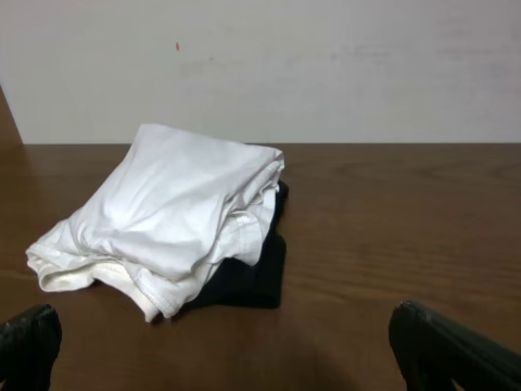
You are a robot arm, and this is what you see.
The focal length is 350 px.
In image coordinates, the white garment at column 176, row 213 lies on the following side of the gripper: left.
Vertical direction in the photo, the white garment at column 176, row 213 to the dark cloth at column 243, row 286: down.
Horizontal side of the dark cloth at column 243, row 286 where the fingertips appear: left
